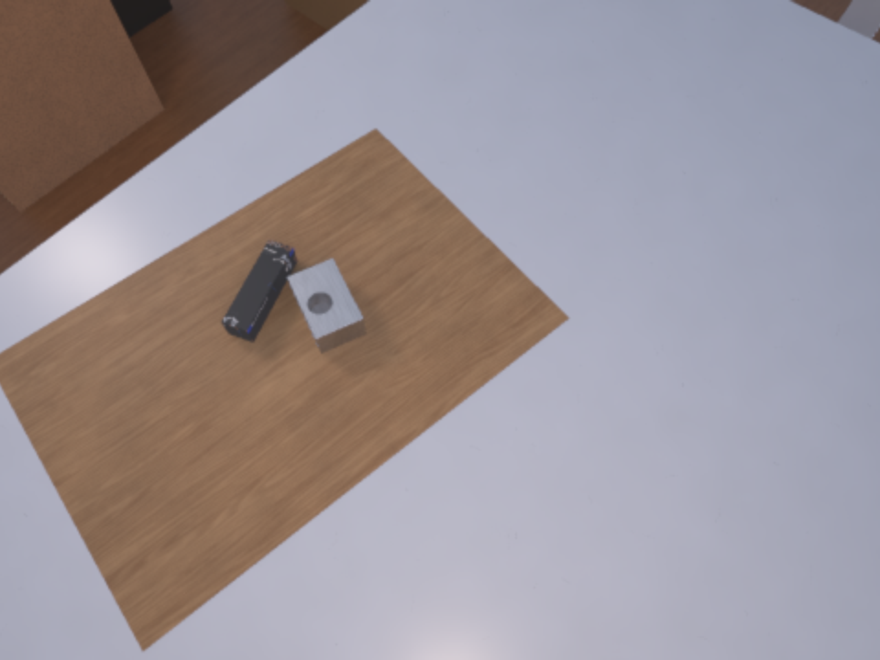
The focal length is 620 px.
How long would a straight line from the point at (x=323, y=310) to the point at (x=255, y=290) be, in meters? 0.072
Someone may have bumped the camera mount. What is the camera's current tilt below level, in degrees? 64
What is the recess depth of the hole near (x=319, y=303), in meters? 0.022
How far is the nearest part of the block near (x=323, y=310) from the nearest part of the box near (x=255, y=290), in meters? 0.014
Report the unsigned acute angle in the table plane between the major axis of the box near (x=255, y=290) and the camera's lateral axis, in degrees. 70
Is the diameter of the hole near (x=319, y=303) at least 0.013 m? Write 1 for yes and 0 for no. 1
